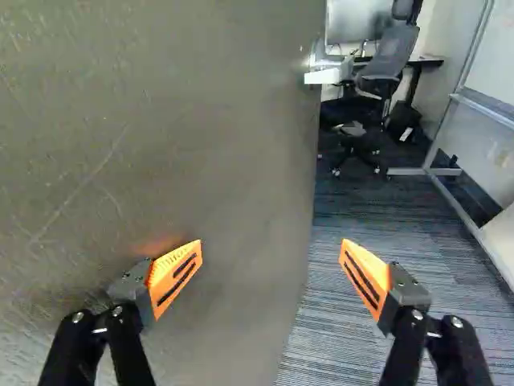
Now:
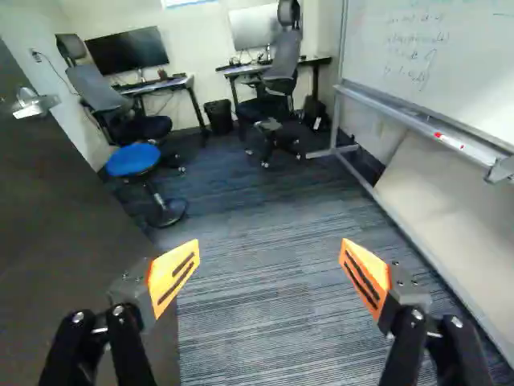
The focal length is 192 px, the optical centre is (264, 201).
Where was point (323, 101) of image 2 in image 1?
[419, 109]
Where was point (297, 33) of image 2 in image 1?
[414, 29]
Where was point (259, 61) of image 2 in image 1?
[354, 57]
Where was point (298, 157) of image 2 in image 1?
[377, 170]
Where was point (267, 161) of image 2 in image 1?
[338, 169]
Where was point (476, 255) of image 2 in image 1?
out of view
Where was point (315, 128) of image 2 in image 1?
[401, 139]
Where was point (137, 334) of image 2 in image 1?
on the gripper
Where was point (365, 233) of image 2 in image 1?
[460, 287]
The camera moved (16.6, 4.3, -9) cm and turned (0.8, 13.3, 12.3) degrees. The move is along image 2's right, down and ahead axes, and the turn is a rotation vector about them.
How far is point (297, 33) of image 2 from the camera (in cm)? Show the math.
In image 1: (414, 29)
Lens distortion: too large to triangulate
Depth by eye: about 154.0 cm
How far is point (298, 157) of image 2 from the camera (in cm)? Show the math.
In image 1: (377, 170)
Lens distortion: small
With the camera's turn undone = (377, 170) rotated by (-0.8, -13.3, -12.3) degrees = (316, 159)
Parallax in x = 316 - 298 = 18 px
Pixels from centre = 316 - 264 = 52 px
Depth = (focal length * move right - pixels from centre * move ahead) / parallax = (192 * 16.6 - 52 * (-9)) / 18 = (3187.2 - (-468)) / 18 = 3655.2 / 18 = 203.1 cm
